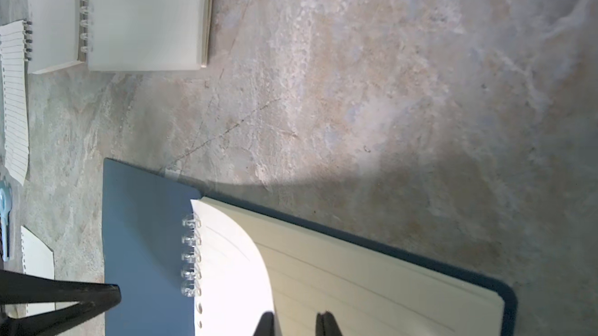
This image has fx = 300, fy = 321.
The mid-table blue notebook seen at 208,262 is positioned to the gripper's left.
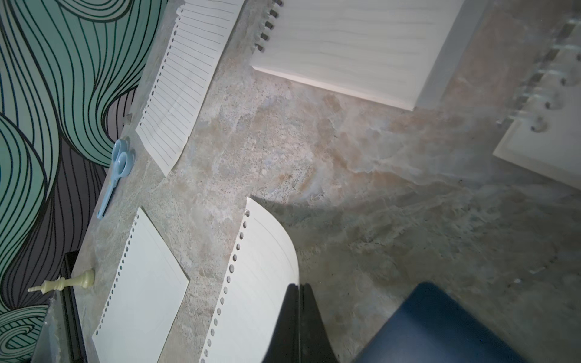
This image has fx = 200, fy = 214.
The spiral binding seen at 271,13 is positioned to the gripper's left.
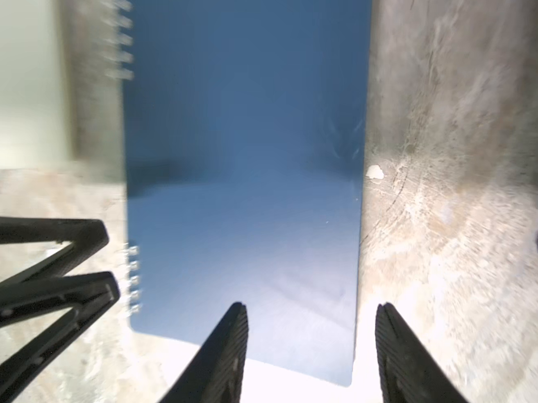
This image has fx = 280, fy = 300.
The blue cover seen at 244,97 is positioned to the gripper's left.
